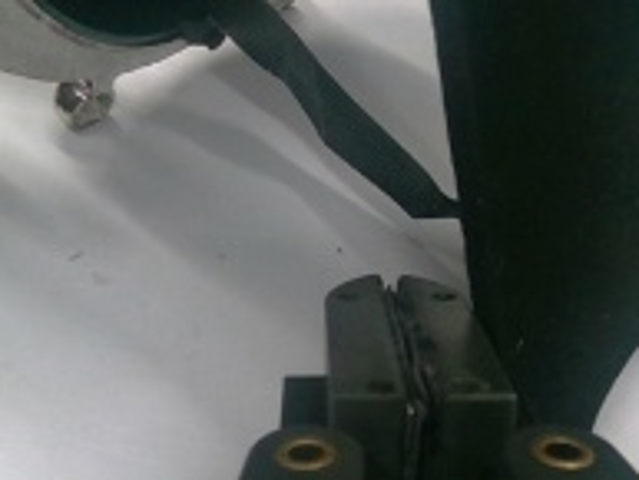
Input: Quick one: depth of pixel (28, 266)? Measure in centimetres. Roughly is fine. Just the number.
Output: 14
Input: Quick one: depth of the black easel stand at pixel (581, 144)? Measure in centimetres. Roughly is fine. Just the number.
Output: 11
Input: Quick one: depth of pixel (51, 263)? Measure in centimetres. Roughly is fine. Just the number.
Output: 14
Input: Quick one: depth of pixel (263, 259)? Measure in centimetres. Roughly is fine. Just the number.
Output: 14
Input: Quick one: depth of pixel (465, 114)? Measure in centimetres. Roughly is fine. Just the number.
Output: 10
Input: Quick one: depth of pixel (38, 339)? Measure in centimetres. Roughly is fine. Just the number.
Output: 13
